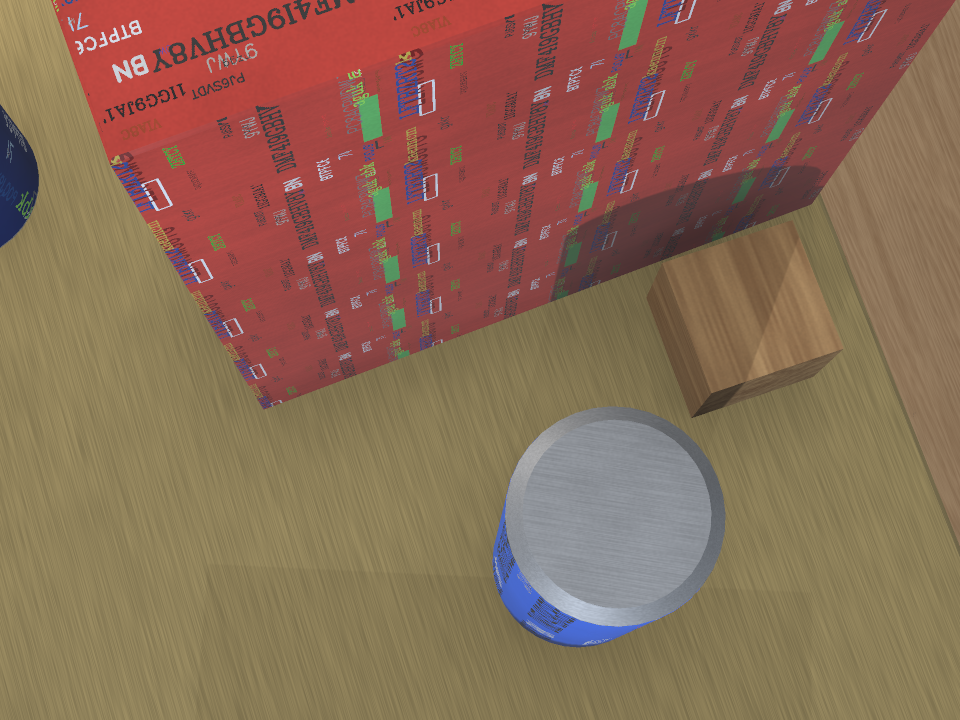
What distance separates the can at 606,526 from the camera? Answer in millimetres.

387 millimeters

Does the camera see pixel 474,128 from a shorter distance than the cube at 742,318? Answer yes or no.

Yes

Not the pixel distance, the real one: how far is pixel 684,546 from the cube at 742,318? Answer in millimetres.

124 millimeters

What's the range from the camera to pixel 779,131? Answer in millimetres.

441 millimeters

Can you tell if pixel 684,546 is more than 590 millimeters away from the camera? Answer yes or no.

No

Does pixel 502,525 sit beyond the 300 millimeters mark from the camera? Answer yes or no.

Yes

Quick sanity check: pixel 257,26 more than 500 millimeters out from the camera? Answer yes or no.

No

